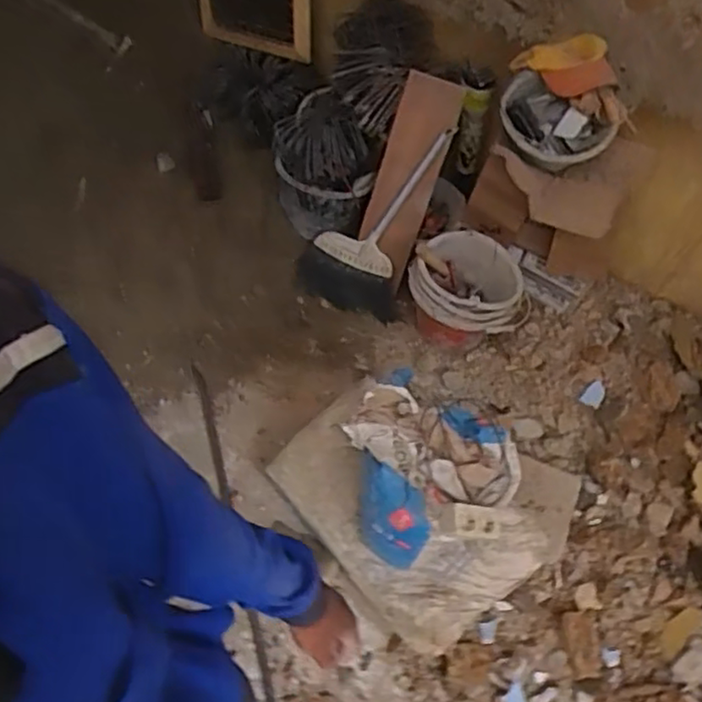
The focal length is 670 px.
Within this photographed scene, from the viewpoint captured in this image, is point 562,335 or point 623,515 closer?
point 623,515

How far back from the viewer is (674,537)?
1.579 metres

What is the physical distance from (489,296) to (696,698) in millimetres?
994

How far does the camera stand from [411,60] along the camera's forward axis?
1968 mm

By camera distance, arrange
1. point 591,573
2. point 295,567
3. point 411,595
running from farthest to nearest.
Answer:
point 591,573 → point 411,595 → point 295,567

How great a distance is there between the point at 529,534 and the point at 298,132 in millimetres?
1369

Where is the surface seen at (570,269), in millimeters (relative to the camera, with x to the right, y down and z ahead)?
(664, -247, 2039)

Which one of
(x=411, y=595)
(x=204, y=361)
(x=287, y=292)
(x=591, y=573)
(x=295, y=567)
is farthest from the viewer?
(x=287, y=292)

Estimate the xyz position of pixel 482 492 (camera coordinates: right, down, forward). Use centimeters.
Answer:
(25.6, 27.6, 131.2)

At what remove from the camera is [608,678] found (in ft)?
4.676

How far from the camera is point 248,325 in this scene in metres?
1.969

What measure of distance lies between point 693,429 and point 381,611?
943mm

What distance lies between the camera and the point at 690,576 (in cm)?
154.0

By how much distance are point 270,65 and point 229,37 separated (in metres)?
0.267

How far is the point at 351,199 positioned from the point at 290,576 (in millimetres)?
1483

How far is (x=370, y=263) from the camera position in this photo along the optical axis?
195.9 centimetres

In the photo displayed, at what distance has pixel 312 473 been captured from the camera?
1514 millimetres

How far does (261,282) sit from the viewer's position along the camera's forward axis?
2076 millimetres

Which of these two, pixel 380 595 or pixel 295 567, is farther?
pixel 380 595

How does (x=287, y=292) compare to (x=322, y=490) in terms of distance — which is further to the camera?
(x=287, y=292)

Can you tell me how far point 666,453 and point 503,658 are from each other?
2.221ft

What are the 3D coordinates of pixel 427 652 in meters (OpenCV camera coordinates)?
(0.158, 0.622, 1.390)

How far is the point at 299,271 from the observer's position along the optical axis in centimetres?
208.3
